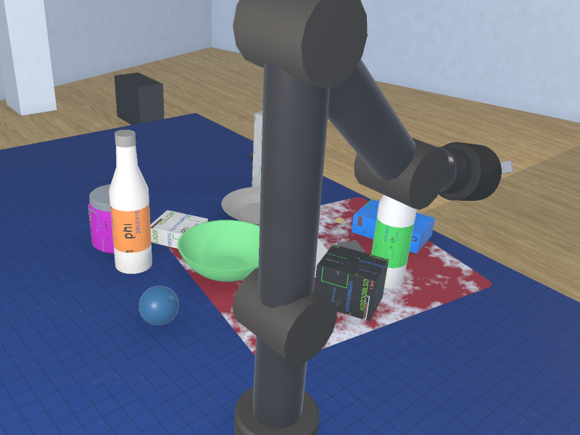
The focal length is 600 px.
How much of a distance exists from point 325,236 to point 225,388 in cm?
43.3

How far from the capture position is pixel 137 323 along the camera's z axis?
0.863 metres

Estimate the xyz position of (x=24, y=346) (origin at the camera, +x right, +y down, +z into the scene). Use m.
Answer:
(-0.358, 0.174, 0.804)

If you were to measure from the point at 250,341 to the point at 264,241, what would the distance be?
32.3 centimetres

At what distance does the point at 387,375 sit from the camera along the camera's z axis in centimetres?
80.0

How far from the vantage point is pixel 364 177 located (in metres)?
0.700

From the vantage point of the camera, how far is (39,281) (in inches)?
36.94

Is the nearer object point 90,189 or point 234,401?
point 234,401

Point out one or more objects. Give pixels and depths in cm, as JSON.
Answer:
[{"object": "bowl", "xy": [221, 249], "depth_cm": 104.1}, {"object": "box", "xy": [172, 227], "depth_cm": 105.7}, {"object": "ball", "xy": [159, 305], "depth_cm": 83.0}, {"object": "bottle", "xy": [130, 209], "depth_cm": 91.9}]

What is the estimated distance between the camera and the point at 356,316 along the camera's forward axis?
0.907 meters

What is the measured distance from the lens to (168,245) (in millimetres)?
1054

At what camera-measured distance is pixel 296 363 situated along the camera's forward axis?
0.602 meters

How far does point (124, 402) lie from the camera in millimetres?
728

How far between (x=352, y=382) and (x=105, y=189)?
53.5 cm

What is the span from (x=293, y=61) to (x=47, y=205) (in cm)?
86.0

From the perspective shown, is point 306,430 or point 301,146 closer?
point 301,146

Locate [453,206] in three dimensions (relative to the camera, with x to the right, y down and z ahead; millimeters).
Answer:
(744, -48, 2716)

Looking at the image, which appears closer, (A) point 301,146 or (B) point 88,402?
(A) point 301,146
